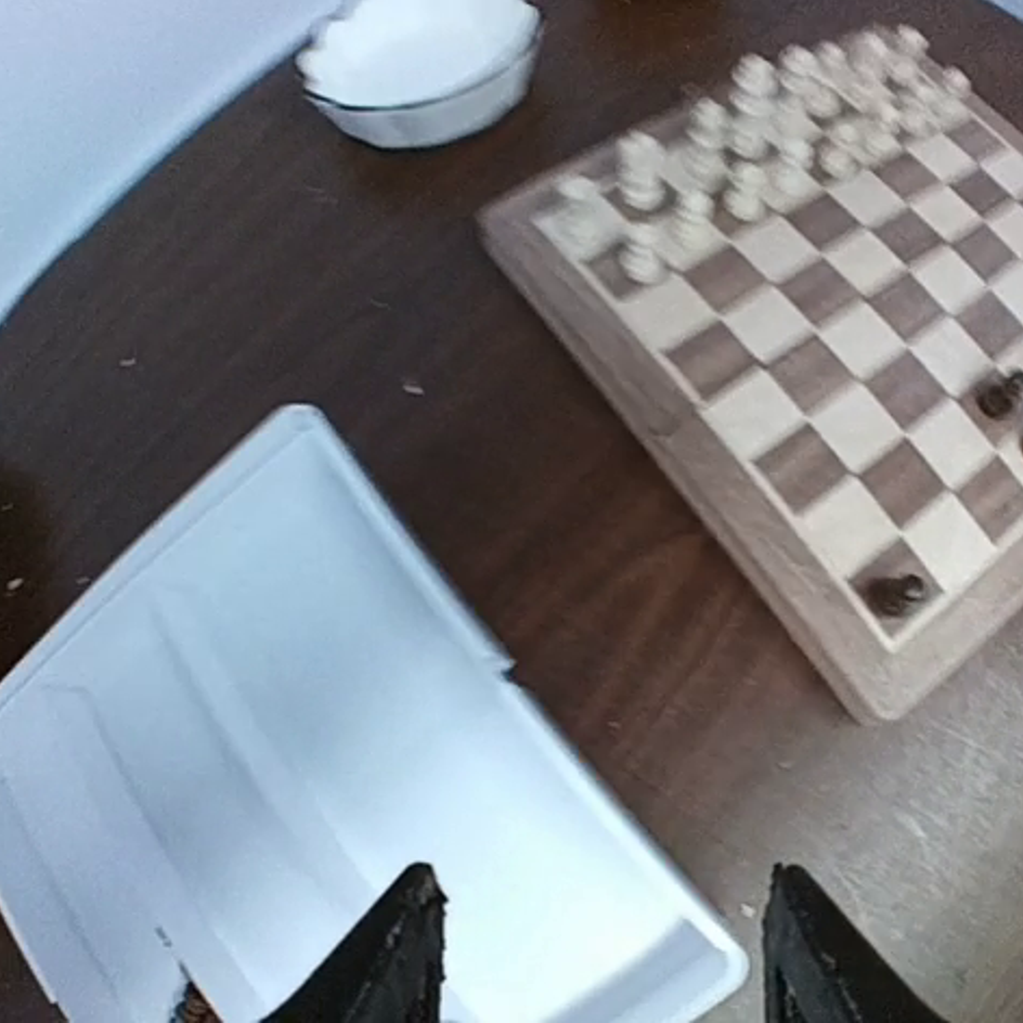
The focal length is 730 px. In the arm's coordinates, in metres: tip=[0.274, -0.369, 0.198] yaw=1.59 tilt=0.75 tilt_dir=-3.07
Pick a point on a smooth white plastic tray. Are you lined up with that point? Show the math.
Smooth white plastic tray: at (267, 718)
Spot straight below the gripper: (628, 821)
Gap right in the image: about -0.153 m
Gap up in the image: about 0.030 m
Image right, in the arm's axes = (cos(yaw), sin(yaw)) = (cos(1.59), sin(1.59)) = (-0.019, 1.000)
Image up, in the arm's axes = (-sin(yaw), cos(yaw)) = (-1.000, -0.019)
Move = gap right * image right + gap up * image up = -0.153 * (-0.019, 1.000) + 0.030 * (-1.000, -0.019) = (-0.027, -0.154) m
Target = tip + move = (0.274, -0.369) + (-0.027, -0.154) = (0.247, -0.523) m
Length of the move = sqrt((-0.027)^2 + (-0.154)^2) = 0.156 m
Lined up (within 0.02 m)? 0.156 >= 0.02, so no
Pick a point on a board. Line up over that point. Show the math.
Board: at (798, 371)
Spot straight below the gripper: (628, 821)
Gap right in the image: about 0.071 m
Gap up in the image: about 0.173 m
Image right, in the arm's axes = (cos(yaw), sin(yaw)) = (cos(1.59), sin(1.59)) = (-0.019, 1.000)
Image up, in the arm's axes = (-sin(yaw), cos(yaw)) = (-1.000, -0.019)
Move = gap right * image right + gap up * image up = 0.071 * (-0.019, 1.000) + 0.173 * (-1.000, -0.019) = (-0.174, 0.068) m
Target = tip + move = (0.274, -0.369) + (-0.174, 0.068) = (0.100, -0.301) m
Length of the move = sqrt((-0.174)^2 + 0.068^2) = 0.187 m
Lined up to begin with (within 0.02 m)? 0.187 >= 0.02, so no
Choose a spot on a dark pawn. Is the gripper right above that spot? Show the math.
Dark pawn: at (898, 594)
Spot straight below the gripper: (628, 821)
Gap right in the image: about 0.104 m
Gap up in the image: about 0.079 m
Image right, in the arm's axes = (cos(yaw), sin(yaw)) = (cos(1.59), sin(1.59)) = (-0.019, 1.000)
Image up, in the arm's axes = (-sin(yaw), cos(yaw)) = (-1.000, -0.019)
Move = gap right * image right + gap up * image up = 0.104 * (-0.019, 1.000) + 0.079 * (-1.000, -0.019) = (-0.081, 0.102) m
Target = tip + move = (0.274, -0.369) + (-0.081, 0.102) = (0.193, -0.267) m
Length of the move = sqrt((-0.081)^2 + 0.102^2) = 0.130 m
Lined up (within 0.02 m)? 0.130 >= 0.02, so no
